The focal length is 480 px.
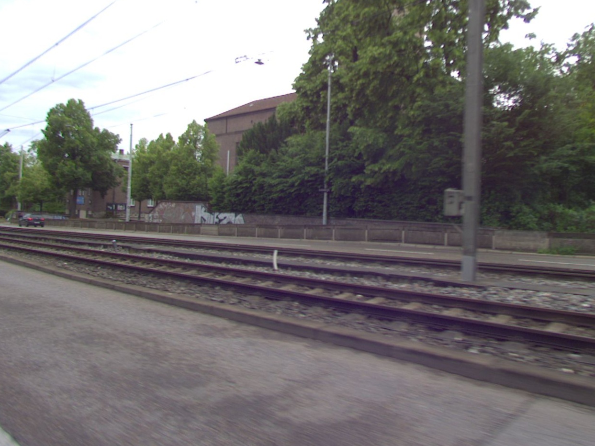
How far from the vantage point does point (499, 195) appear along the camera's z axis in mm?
20816

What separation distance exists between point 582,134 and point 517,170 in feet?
13.0

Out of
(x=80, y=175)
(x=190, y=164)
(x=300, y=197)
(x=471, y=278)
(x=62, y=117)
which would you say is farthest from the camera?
(x=62, y=117)

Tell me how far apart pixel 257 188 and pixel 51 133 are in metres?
41.7

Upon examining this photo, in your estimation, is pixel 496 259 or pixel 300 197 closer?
pixel 496 259

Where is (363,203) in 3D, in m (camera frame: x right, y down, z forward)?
(3.62, -1.06, 25.95)

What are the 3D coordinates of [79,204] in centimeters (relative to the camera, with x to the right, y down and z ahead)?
(-3272, -282, 7337)

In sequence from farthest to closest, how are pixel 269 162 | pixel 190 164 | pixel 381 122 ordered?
pixel 190 164, pixel 269 162, pixel 381 122

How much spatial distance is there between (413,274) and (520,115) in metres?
15.8

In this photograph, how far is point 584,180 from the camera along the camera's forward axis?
24.5 metres

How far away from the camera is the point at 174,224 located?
41036 millimetres

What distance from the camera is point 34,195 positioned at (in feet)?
233

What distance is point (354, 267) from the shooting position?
12.2 meters

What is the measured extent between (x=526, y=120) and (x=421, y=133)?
6.27 meters

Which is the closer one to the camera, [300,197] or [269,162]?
[300,197]

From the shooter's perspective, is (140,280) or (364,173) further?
(364,173)

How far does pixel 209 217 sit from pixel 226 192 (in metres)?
3.37

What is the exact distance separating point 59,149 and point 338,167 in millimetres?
49906

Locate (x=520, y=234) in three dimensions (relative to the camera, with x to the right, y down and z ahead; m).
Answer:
(9.87, 0.48, 20.74)

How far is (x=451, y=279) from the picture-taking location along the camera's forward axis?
9756 mm

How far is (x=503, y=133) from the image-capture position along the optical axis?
63.3ft

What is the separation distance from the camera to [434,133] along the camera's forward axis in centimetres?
2270

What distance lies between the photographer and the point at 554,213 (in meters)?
20.9
